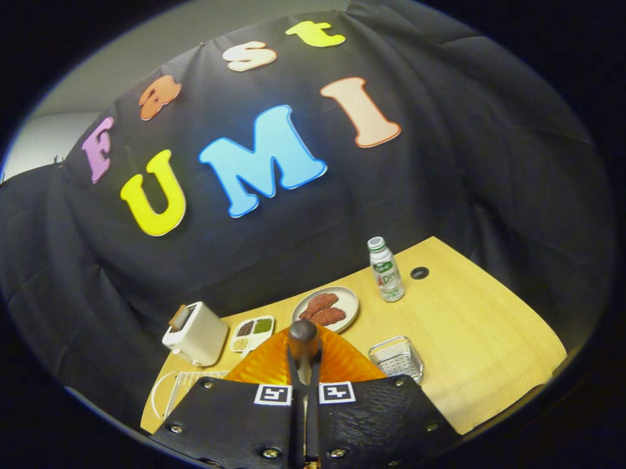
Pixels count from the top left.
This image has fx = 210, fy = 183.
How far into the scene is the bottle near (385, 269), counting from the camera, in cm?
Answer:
The depth is 45 cm.
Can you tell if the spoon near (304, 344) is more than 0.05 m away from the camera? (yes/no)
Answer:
Yes
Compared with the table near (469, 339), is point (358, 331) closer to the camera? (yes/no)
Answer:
No
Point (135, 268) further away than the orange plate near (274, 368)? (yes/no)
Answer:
Yes
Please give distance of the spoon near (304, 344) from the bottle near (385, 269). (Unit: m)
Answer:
roughly 0.39 m
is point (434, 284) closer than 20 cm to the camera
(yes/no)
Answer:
No
